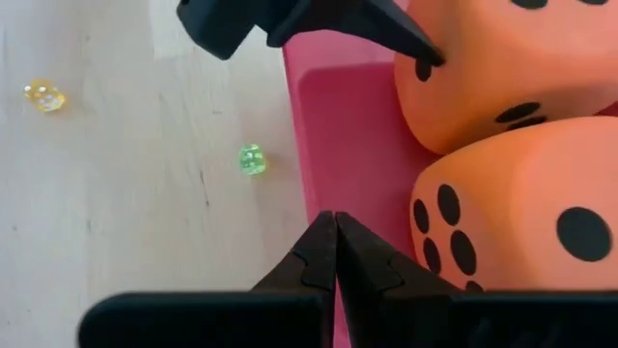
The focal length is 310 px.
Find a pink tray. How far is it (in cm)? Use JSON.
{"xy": [349, 145], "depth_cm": 18.7}
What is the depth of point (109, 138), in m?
0.188
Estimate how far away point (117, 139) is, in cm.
18.8
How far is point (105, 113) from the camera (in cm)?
19.3
